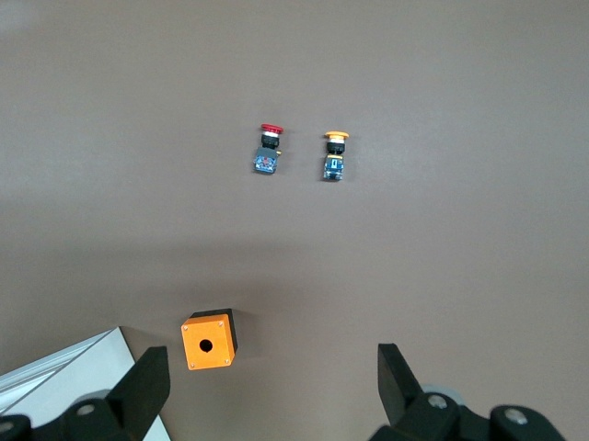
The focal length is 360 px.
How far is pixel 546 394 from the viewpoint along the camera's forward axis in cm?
63.7

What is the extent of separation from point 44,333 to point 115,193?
11.63 inches

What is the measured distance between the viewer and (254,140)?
2.001 ft

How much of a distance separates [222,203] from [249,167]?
7.9cm

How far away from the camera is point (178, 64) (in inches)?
23.66

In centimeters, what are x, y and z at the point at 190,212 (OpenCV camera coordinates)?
(-18.5, -1.6, 62.5)

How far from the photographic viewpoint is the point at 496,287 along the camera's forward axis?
0.621m

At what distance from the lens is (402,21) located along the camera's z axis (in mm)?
583

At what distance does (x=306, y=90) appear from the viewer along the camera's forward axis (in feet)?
1.966

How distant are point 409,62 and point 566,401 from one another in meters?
0.664

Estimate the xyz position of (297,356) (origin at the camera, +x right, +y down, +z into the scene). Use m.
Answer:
(0.002, 0.243, 0.644)

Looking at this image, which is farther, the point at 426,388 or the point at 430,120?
the point at 426,388

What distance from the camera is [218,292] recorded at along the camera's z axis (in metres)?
0.636

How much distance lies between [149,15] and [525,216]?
725 mm

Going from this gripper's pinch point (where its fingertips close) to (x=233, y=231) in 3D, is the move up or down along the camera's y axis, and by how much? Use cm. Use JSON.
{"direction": "up", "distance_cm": 4.2}

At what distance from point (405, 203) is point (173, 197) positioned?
403 mm

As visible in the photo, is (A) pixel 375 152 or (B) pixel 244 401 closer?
(A) pixel 375 152

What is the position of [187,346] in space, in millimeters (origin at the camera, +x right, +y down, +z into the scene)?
(-179, 205, 581)

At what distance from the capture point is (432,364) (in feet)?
2.093

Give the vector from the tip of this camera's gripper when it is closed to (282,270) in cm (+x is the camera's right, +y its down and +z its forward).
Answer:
(-1.3, 2.6, 46.6)

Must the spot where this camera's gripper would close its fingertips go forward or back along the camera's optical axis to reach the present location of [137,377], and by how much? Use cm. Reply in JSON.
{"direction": "back", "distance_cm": 4.0}

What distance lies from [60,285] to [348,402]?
56.8 cm

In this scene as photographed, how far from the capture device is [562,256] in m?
0.612

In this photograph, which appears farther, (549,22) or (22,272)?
(22,272)

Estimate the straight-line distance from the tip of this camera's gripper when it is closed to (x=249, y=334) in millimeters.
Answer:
505
